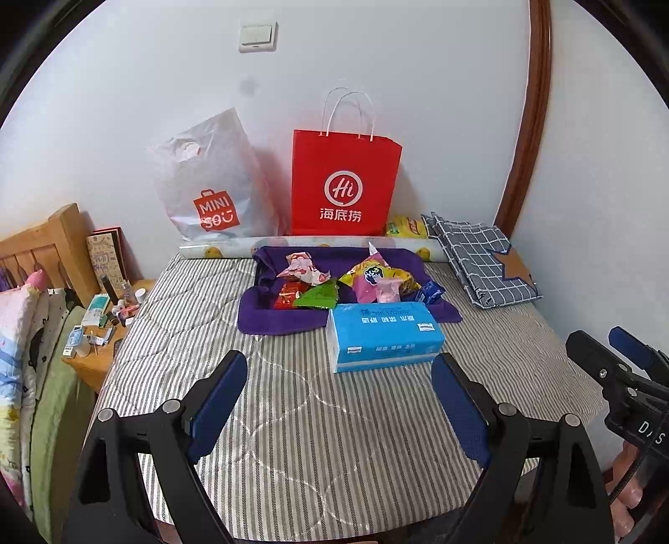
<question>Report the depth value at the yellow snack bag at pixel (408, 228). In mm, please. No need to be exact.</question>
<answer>681 millimeters</answer>
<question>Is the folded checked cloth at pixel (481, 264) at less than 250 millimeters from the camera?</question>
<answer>no</answer>
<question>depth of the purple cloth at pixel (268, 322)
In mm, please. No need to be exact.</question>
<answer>373 millimeters</answer>
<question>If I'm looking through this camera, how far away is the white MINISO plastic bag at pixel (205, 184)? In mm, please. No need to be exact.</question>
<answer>448 millimeters</answer>
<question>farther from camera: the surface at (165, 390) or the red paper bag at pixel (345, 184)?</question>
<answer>the red paper bag at pixel (345, 184)</answer>
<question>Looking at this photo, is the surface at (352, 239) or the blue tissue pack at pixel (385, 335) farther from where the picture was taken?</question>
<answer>the surface at (352, 239)</answer>
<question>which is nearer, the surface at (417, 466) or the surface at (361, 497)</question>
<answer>the surface at (361, 497)</answer>
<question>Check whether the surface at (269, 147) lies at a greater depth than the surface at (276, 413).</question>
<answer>yes</answer>
